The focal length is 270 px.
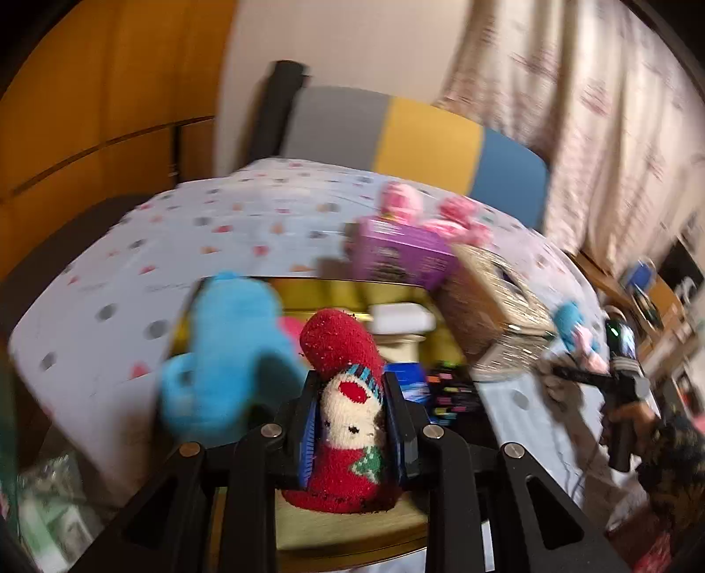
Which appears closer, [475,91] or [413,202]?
[413,202]

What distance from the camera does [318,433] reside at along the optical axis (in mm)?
87

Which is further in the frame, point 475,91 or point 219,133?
point 219,133

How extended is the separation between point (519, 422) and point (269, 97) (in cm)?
132.0

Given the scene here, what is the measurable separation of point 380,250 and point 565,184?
1.157 m

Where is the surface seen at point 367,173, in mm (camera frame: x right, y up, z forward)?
(56, 424, 783)

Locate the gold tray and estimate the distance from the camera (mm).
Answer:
(309, 289), 307 mm

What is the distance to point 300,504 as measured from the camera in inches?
2.79

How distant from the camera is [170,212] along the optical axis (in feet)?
1.510

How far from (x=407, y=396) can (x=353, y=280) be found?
0.523 ft

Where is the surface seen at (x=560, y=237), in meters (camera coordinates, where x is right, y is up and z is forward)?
(0.958, 0.319, 0.929)

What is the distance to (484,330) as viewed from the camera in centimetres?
26.7

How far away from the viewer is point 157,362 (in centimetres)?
23.2

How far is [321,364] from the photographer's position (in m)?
0.112

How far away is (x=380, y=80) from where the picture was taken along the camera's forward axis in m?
0.899

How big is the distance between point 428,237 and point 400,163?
725 mm

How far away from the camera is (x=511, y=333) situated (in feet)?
0.787

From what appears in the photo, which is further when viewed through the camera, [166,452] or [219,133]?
[219,133]
